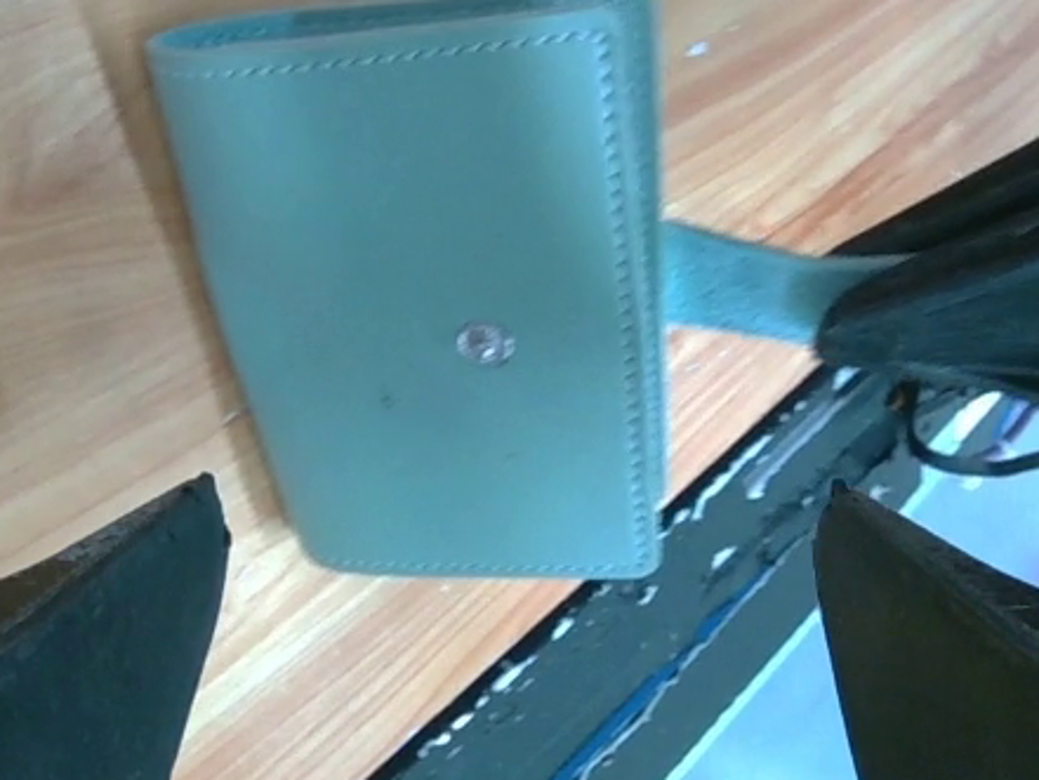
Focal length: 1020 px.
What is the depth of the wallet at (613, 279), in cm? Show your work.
Physical size: about 10.8 cm
Edge pixels: (218, 316), (856, 257)
Apparent size = sqrt((856 - 218)^2 + (316 - 257)^2) = 641 px
Distance from the camera = focal length * physical size / apparent size = 1020 * 10.8 / 641 = 17.2 cm
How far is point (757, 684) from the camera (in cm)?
42.7
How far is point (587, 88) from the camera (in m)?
0.143
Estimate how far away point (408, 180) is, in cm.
15.4
